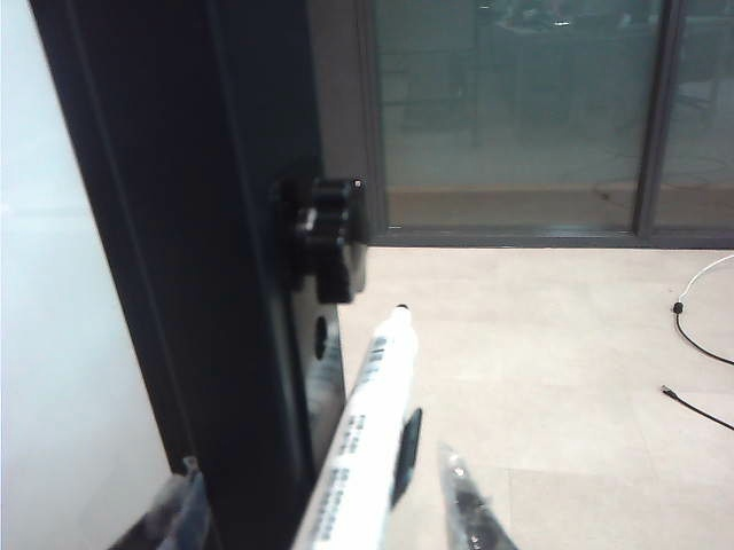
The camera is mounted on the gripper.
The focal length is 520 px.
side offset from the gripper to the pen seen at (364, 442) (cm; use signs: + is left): -0.6
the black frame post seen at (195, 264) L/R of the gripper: left
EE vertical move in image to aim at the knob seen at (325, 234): up
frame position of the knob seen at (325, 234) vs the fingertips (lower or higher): higher
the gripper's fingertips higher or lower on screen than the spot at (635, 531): higher
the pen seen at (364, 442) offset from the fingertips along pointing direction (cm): 1.7
